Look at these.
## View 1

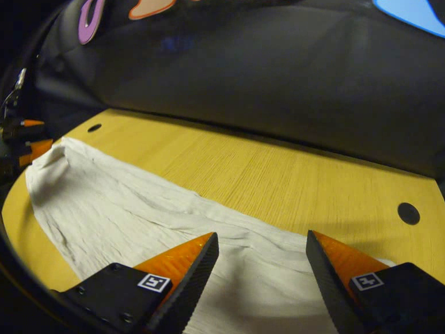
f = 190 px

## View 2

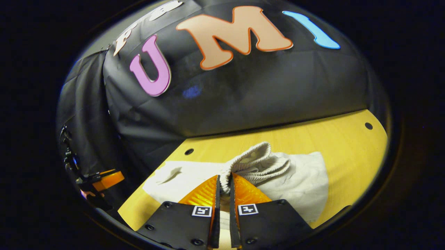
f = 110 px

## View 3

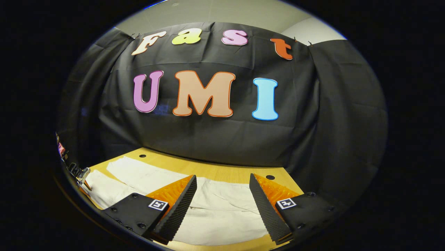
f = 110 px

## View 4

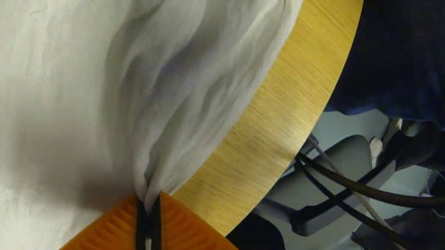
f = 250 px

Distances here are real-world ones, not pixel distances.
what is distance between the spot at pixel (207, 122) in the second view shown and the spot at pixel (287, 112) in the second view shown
Roughly 31.1 centimeters.
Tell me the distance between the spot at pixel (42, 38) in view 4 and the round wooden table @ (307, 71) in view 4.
16.4 centimeters
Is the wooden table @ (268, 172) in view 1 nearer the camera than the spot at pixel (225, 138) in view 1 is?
yes
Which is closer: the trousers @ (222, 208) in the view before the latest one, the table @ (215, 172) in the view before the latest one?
It looks like the trousers is nearer.
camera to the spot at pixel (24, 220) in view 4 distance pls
The spot at pixel (24, 220) in view 4 sits about 11.9 centimeters away.
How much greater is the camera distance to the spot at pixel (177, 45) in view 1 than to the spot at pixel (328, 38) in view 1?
By about 10.2 centimeters.
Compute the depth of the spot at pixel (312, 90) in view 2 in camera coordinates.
The camera is 26.5 centimeters from the spot at pixel (312, 90) in view 2.
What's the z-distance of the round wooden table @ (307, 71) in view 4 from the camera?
About 15.3 centimeters from the camera.
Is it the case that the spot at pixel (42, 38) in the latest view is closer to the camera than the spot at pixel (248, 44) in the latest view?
yes
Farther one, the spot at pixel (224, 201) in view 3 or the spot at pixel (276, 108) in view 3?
That would be the spot at pixel (276, 108) in view 3.
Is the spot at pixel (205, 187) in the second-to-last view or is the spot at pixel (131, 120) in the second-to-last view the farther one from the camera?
The spot at pixel (131, 120) in the second-to-last view is the farther one.
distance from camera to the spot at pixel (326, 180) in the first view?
Roughly 27.1 centimeters from the viewpoint.
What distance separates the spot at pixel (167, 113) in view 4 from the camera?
It's 12.5 centimeters away.
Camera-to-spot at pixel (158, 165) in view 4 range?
13.1 centimeters from the camera.
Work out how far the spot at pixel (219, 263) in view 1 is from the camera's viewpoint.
Close to 17.8 centimeters.
